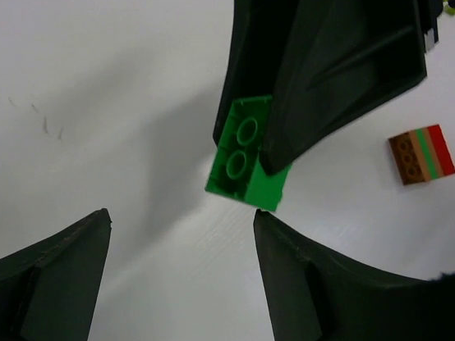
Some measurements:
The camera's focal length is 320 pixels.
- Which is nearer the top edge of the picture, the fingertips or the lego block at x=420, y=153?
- the lego block at x=420, y=153
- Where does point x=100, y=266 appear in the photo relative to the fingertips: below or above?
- below
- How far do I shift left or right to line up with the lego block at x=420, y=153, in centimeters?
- right by 27.1 cm
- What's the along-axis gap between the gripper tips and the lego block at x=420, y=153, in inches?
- around 7.0 in
